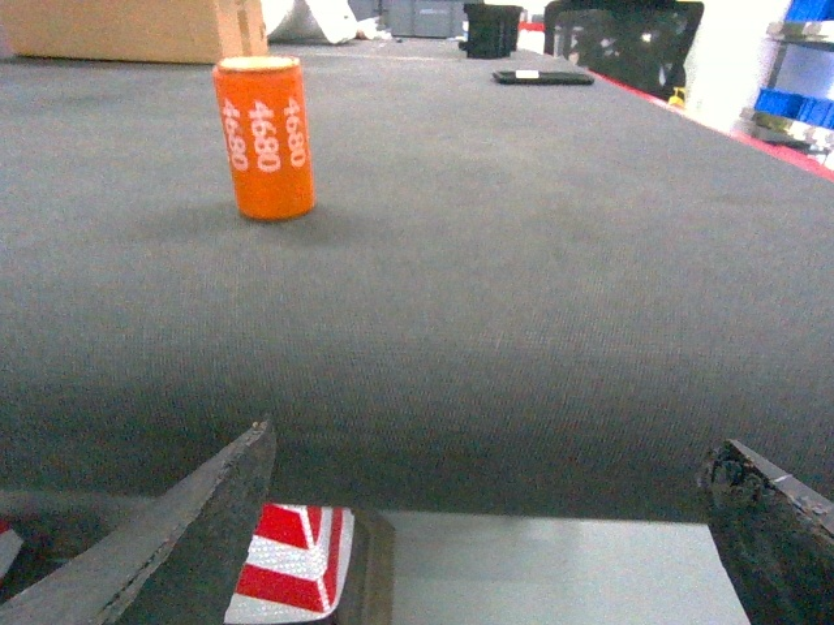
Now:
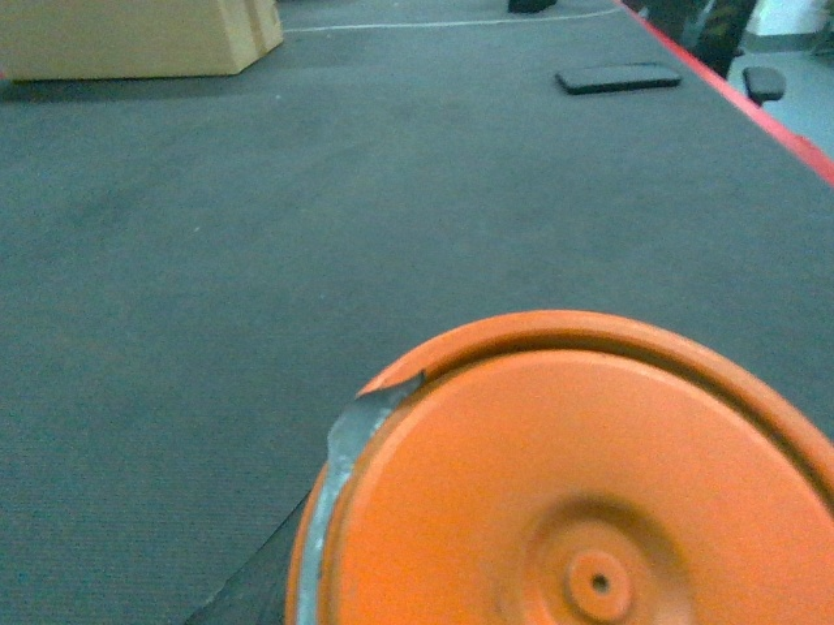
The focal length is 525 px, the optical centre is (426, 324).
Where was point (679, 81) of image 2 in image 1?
[592, 82]
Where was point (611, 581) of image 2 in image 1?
out of view
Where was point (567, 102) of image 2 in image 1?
[497, 87]
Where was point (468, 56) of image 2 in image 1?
[424, 69]
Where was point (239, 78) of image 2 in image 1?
hidden
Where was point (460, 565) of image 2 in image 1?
out of view
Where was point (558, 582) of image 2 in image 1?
out of view
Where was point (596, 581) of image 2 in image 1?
out of view
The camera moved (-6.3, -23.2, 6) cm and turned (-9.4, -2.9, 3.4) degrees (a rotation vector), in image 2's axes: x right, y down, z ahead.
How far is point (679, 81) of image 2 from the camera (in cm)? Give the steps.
Same point in image 1: (592, 82)
Lens distortion: small
With the camera's turn undone = (592, 82) rotated by (9.4, 2.9, -3.4) degrees = (621, -50)
Shift in y = -50 - 81 = -131 px
Pixels from centre = -50 - 324 = -374 px
Depth = (focal length * move down - pixels from centre * move ahead) / shift = (525 * (-23.2) - (-374) * 6) / (-131) = (-12180 - (-2244)) / (-131) = -9936 / (-131) = 75.8 cm
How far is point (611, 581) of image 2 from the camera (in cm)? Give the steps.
Same point in image 1: out of view, so can't triangulate
Estimated depth ≈ 6.3 cm
